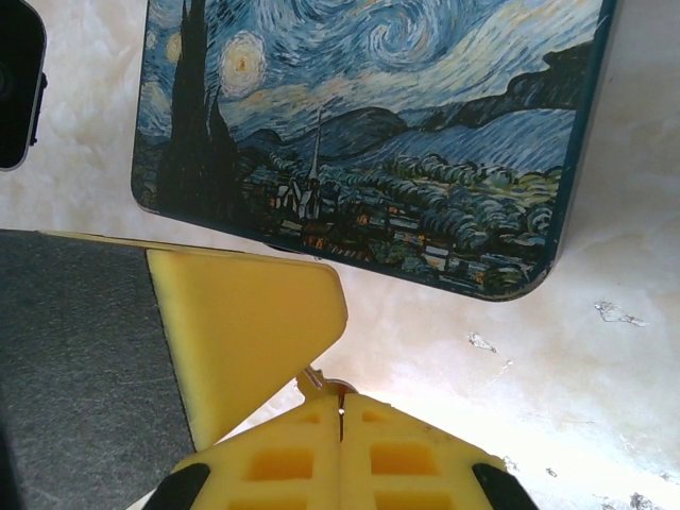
closer to viewer the key at <315, 380> vs the surface at <67, 269>: the surface at <67, 269>
the painted box at <372, 128> or the surface at <418, 438> in front: the surface at <418, 438>
range the painted box at <372, 128> to the key at <315, 380>: 74 mm
the surface at <480, 453> vs the surface at <181, 39> nearer: the surface at <480, 453>
farther object (the surface at <102, 108> | the surface at <254, 88>): the surface at <102, 108>
lens-to-surface at <102, 116> distance: 328 mm
